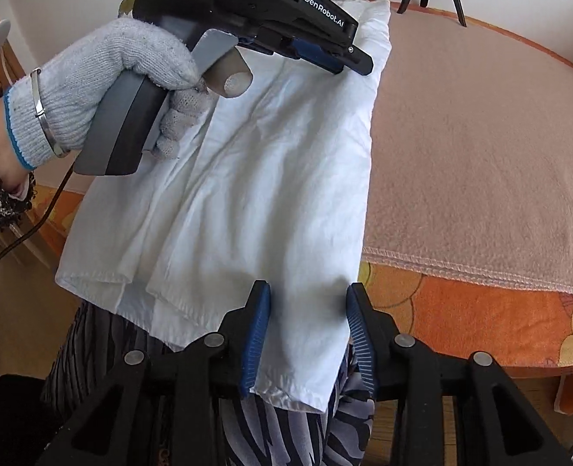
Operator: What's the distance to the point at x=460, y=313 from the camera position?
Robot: 4.1 in
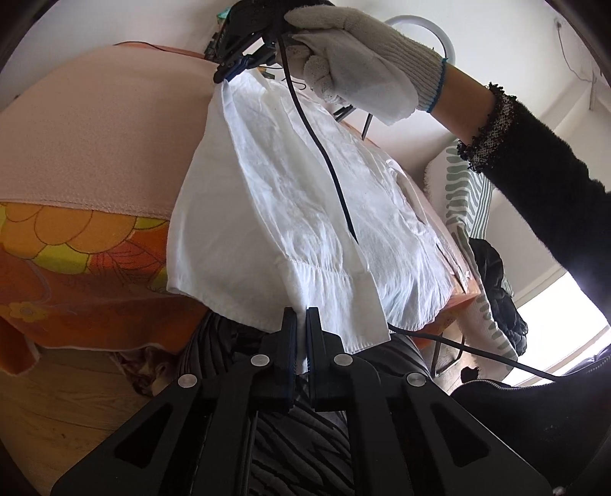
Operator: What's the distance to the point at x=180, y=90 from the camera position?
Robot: 9.2 in
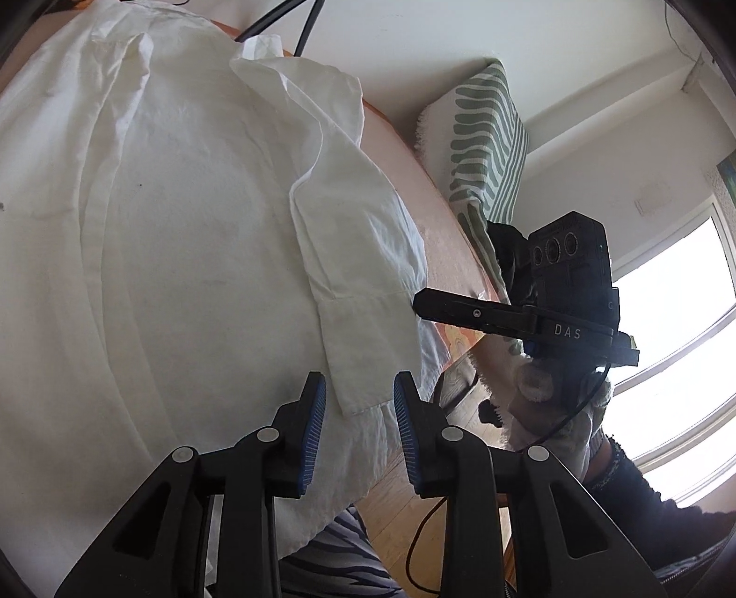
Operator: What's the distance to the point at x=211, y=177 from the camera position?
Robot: 5.4 in
